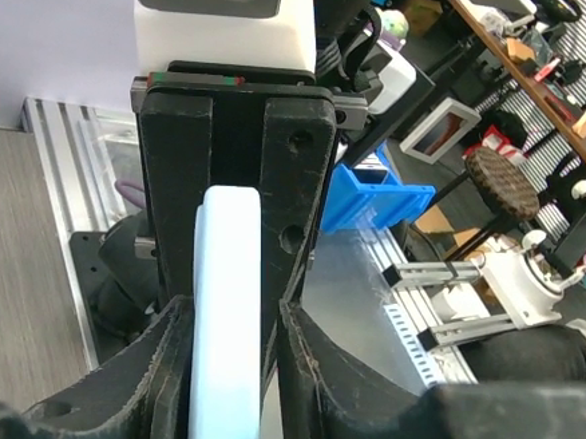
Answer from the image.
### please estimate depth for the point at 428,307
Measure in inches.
Somewhere near 34.6 in.

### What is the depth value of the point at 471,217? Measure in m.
That's 3.347 m.

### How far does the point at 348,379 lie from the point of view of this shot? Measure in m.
It's 0.086 m away.

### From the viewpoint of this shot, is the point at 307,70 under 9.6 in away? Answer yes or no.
Yes

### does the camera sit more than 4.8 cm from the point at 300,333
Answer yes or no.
Yes

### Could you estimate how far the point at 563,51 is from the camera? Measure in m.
3.740 m or so.

